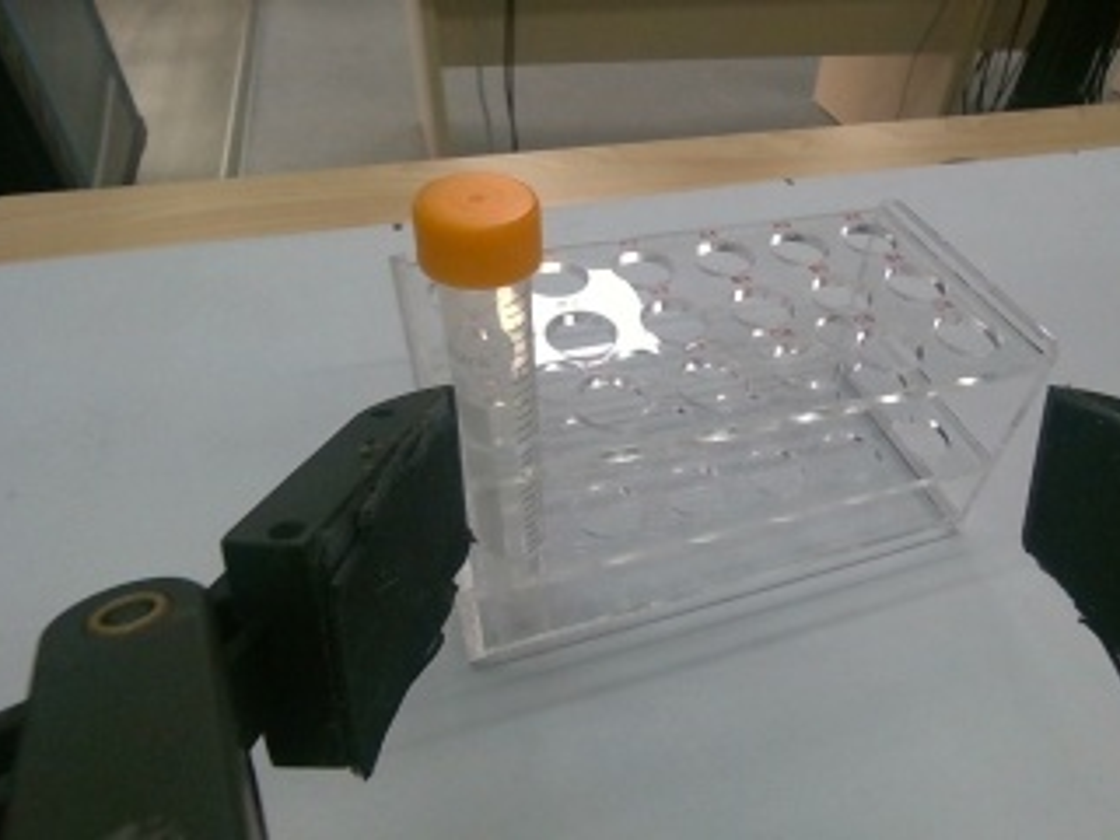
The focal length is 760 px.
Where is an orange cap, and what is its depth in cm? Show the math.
Pixel: (474, 211)
Opposite edges: (418, 231), (540, 231)
Apparent size = 540 - 418 = 122 px
Real size ≈ 1.9 cm
Distance = focal length · real size / apparent size = 760 · 1.9 / 122 = 11.8 cm
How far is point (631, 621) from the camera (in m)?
0.207
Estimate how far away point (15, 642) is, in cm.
18.8
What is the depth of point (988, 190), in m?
0.414
